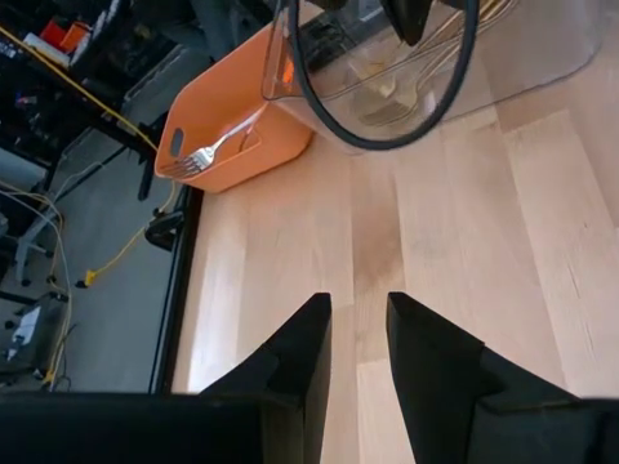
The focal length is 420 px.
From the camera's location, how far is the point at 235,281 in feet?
1.500

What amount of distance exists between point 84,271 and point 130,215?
0.593 metres

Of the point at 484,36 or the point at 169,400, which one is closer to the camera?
the point at 169,400

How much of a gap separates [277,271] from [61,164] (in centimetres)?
512.9

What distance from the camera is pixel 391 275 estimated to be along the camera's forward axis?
331mm

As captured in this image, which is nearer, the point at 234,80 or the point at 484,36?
the point at 484,36

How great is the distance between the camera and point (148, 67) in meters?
3.696

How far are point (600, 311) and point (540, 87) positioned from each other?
17.4 cm

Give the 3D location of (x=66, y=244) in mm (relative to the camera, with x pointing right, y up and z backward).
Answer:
(-2059, -104, -3561)

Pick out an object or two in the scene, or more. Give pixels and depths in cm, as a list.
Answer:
- silver fork (208, 154): 51.7 cm

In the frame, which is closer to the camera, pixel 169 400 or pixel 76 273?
pixel 169 400

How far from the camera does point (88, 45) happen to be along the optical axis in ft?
6.251

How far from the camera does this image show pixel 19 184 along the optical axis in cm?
418.5

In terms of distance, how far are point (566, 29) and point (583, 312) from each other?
221mm

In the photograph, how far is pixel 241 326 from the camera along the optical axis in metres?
0.421

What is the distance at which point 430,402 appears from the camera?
75mm

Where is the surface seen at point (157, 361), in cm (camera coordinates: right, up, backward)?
(-16.8, -14.4, -46.3)

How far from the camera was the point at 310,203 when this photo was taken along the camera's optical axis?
428 millimetres
